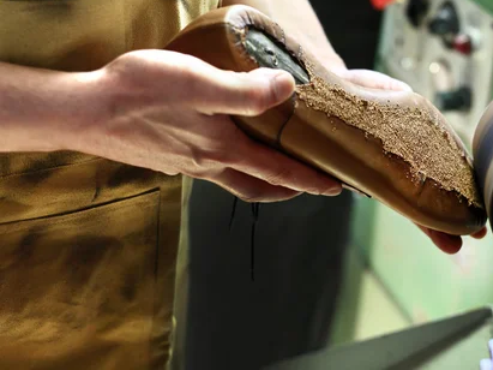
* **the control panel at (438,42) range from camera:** 154 cm
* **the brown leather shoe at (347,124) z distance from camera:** 89 cm
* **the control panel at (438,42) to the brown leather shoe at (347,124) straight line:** 66 cm
